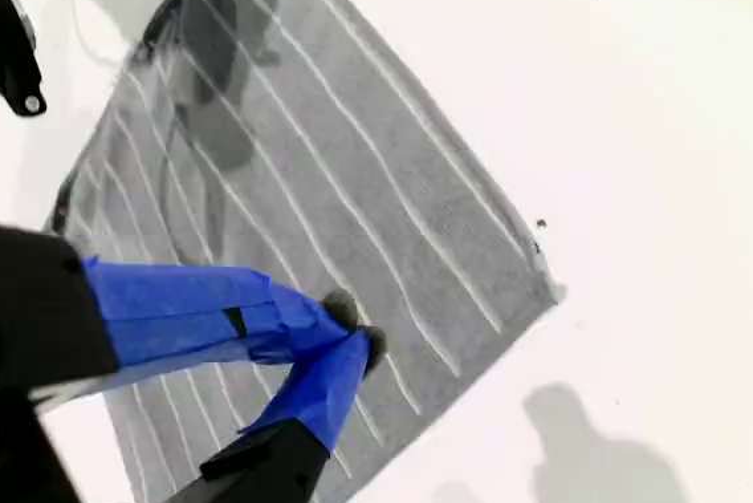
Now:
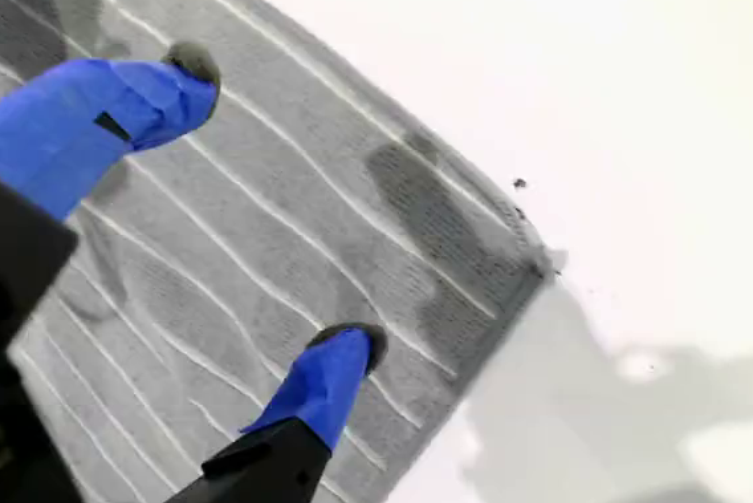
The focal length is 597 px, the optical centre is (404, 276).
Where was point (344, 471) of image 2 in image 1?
[348, 439]
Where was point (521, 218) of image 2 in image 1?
[536, 251]
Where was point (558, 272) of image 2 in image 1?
[556, 303]
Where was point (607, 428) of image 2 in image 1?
[571, 443]
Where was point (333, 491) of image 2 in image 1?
[337, 456]
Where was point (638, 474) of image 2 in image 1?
[587, 489]
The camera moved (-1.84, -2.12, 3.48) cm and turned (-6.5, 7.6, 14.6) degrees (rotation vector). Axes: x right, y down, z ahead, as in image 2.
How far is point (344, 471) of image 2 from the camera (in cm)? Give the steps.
In image 1: (348, 439)
Lens distortion: small
With the camera's turn undone = (348, 439) rotated by (6.5, -7.6, -14.6) degrees = (304, 389)
Disparity in y = 389 - 471 = -82 px
Pixels from centre = 389 - 276 = 113 px
Depth = (focal length × move down - pixels from centre × move ahead) / disparity = (597 × (-2.12) - 113 × 3.48) / (-82) = (-1265.64 - 393.24) / (-82) = -1658.88 / (-82) = 20.2 cm
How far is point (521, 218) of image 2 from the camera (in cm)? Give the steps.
In image 1: (536, 251)
Lens distortion: small
With the camera's turn undone = (536, 251) rotated by (6.5, -7.6, -14.6) degrees = (438, 162)
Disparity in x = 438 - 521 = -83 px
Pixels from centre = 438 - 404 = 34 px
Depth = (focal length × move right - pixels from centre × move ahead) / disparity = (597 × (-1.84) - 34 × 3.48) / (-83) = (-1098.48 - 118.32) / (-83) = -1216.8 / (-83) = 14.7 cm
